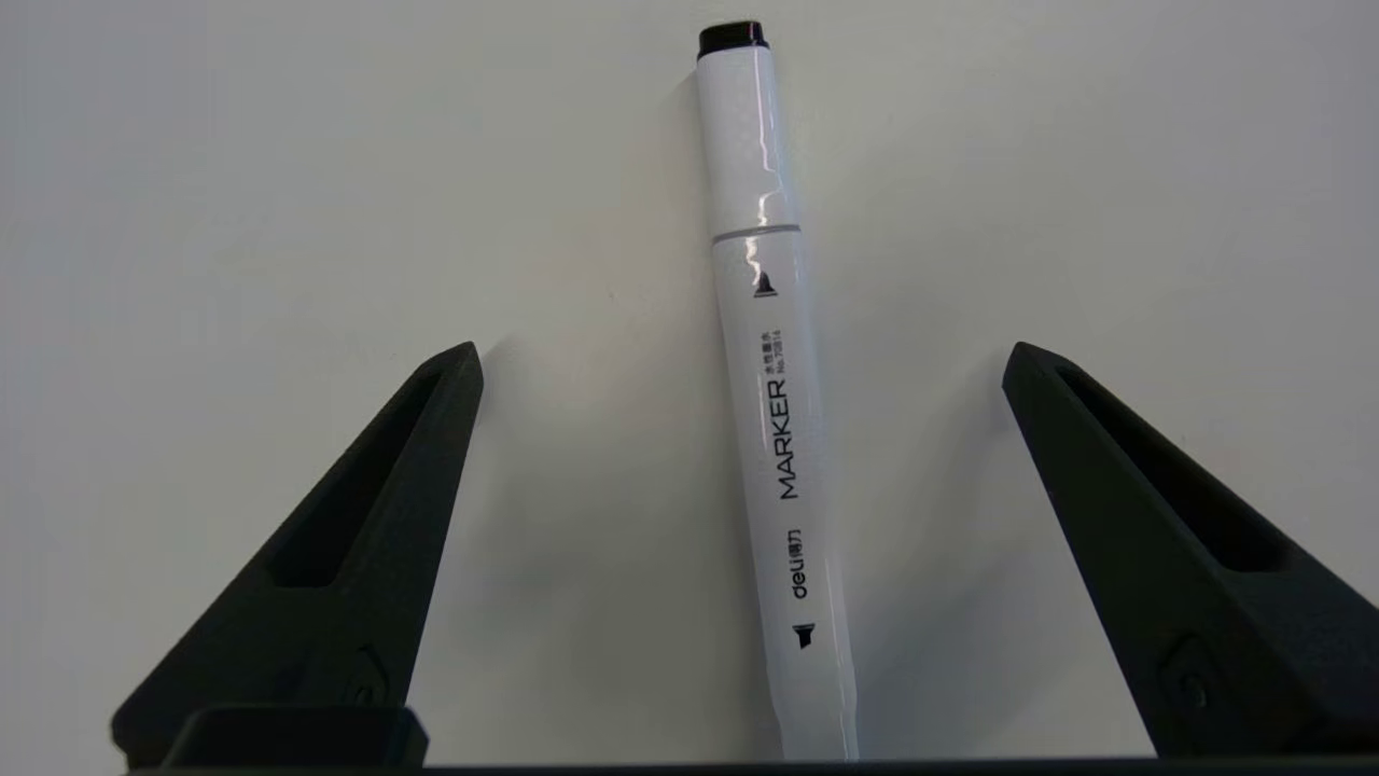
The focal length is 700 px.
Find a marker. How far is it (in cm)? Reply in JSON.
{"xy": [754, 224], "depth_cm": 12.0}
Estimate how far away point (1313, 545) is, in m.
0.130
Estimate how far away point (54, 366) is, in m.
0.137
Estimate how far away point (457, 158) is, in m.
0.134
